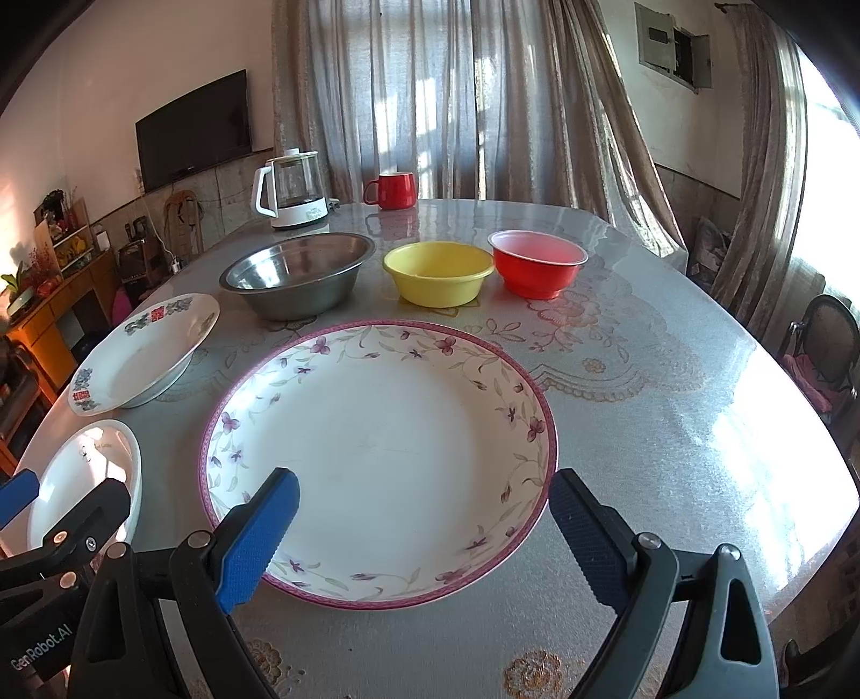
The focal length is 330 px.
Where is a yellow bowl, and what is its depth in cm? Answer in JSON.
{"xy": [455, 265], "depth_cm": 36.3}
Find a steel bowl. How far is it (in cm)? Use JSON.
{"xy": [285, 287], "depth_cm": 26.2}
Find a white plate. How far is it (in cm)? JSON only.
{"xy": [416, 437], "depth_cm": 19.8}
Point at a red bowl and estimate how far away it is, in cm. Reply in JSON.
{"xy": [536, 265], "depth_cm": 30.1}
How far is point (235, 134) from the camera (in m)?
1.39
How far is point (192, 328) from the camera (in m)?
0.29
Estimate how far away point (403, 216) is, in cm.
64.4
